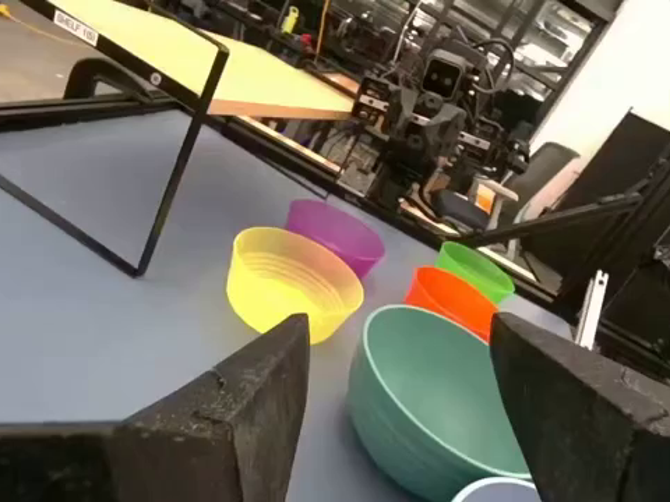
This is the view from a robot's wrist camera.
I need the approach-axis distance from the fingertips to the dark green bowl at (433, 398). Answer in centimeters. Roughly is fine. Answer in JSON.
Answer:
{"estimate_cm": 23}
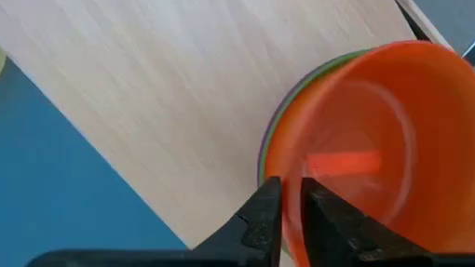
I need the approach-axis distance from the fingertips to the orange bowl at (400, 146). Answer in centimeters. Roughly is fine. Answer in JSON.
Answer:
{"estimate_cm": 6}
